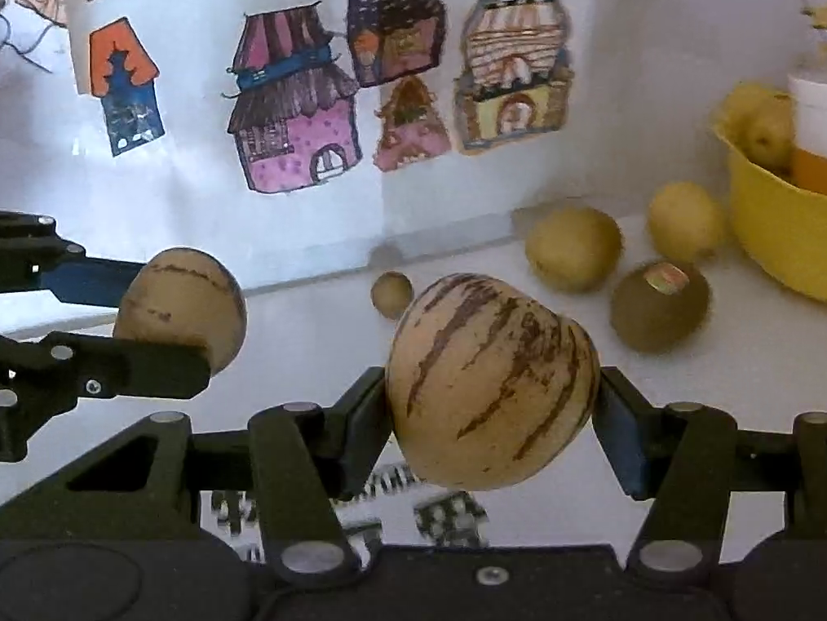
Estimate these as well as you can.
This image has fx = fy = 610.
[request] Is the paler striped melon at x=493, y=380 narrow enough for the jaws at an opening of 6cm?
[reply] yep
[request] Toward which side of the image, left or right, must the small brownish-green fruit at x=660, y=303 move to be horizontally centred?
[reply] left
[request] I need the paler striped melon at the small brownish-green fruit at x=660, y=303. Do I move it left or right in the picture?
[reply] right
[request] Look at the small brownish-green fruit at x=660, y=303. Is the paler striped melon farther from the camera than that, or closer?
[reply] closer
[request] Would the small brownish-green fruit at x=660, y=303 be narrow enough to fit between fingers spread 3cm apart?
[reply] nope
